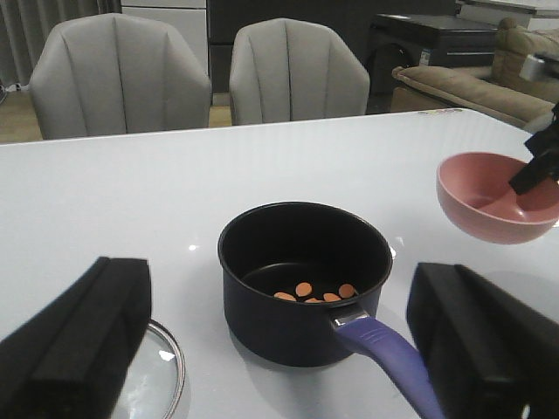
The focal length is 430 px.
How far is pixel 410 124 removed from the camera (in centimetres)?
102.9

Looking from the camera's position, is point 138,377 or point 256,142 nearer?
point 138,377

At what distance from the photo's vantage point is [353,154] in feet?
2.788

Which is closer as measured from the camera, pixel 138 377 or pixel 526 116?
pixel 138 377

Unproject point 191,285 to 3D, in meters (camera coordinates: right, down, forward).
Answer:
(-0.101, 0.108, 0.488)

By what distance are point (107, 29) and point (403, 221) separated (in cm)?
105.6

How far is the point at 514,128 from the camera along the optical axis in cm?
103.5

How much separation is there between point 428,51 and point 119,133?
1.436m

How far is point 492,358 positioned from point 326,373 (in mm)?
347

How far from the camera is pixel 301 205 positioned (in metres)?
0.482

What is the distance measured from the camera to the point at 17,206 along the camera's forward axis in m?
0.618

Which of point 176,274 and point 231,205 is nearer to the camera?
point 176,274

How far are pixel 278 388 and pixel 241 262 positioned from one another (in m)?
0.147

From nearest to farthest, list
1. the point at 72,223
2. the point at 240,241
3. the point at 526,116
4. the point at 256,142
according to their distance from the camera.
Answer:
1. the point at 240,241
2. the point at 72,223
3. the point at 256,142
4. the point at 526,116

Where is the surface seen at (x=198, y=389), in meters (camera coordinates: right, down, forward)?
(-0.071, 0.174, 0.376)

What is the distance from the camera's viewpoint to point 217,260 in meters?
0.527

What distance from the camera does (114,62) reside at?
1272mm

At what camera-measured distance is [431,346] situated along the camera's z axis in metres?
0.093

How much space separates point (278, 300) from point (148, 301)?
261 millimetres

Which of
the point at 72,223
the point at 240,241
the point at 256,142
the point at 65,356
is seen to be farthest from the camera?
the point at 256,142

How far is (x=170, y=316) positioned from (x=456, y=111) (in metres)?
0.967

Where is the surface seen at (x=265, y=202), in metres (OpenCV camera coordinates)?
(-0.022, 0.020, 0.664)

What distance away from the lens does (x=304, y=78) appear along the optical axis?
4.723 ft
